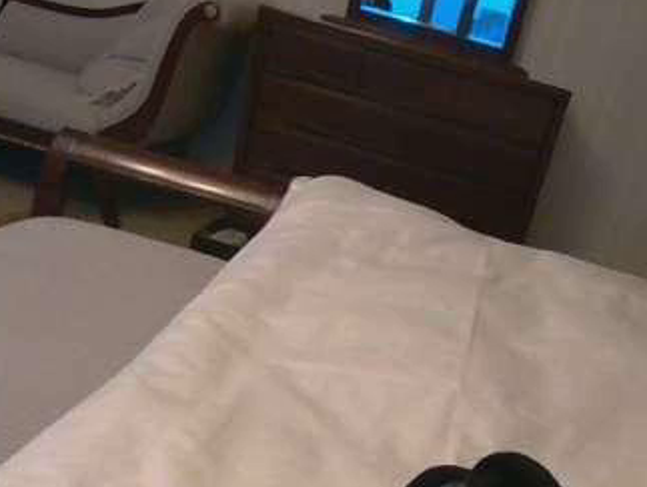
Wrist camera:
Point (7,451) or point (503,195): which one is nearer the camera?
Answer: point (7,451)
Depth estimate for point (335,393), please. In m, please.
Answer: approximately 0.70 metres
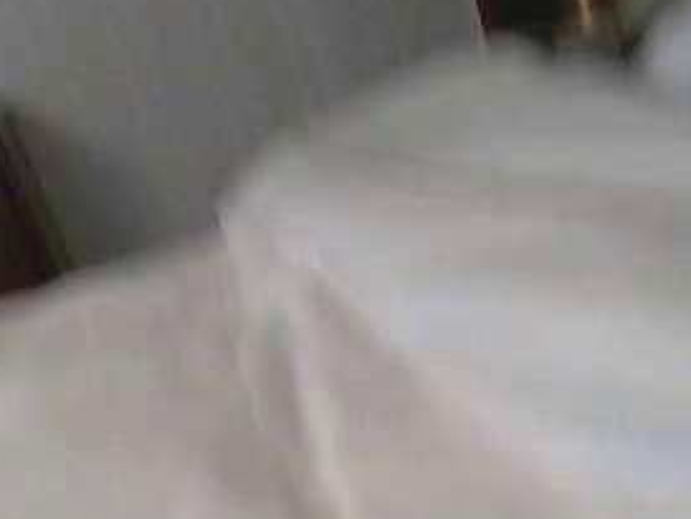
Point (479,69) or point (315,454): which one is nearer the camera?
Answer: point (315,454)
Depth estimate for point (616,203), please. In m, please.
Answer: approximately 0.60 metres
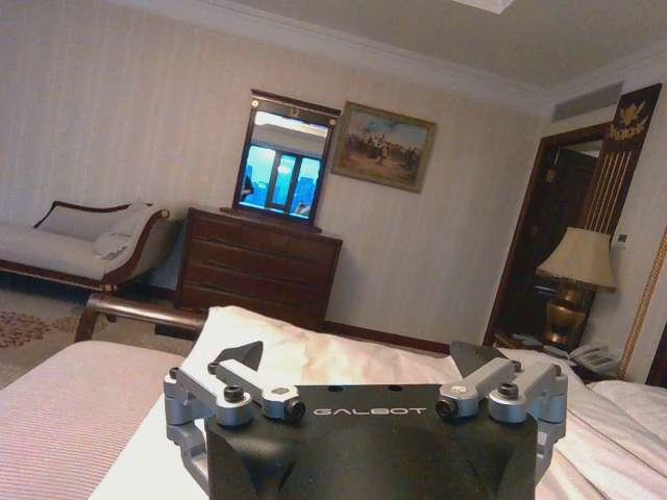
Point (32,346) or point (90,407): which one is nearer the camera?
Answer: point (90,407)
Depth estimate for point (344,138), please. In m, please.
Answer: approximately 3.36 metres
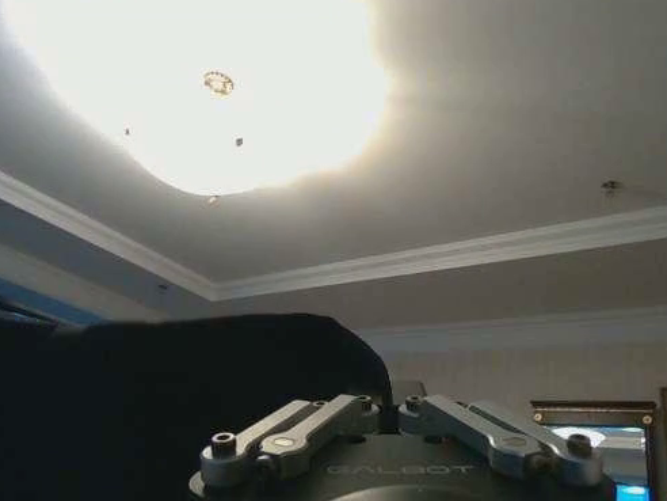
Point (563,56) or point (7,234): which one is nearer the camera?
Answer: point (563,56)
Depth estimate for point (622,113), please. In m, please.
Answer: approximately 1.98 metres
